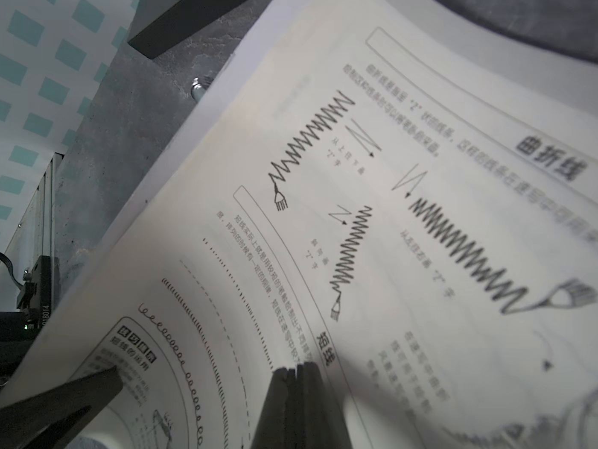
Question: What's the distance from my viewpoint to the spot at x=233, y=422?
Answer: 127mm

Question: Quick one: the spot at x=93, y=350 nearer the lens than the spot at x=226, y=435?
Answer: No

Question: Say the depth of the spot at x=368, y=252.
Answer: 99mm

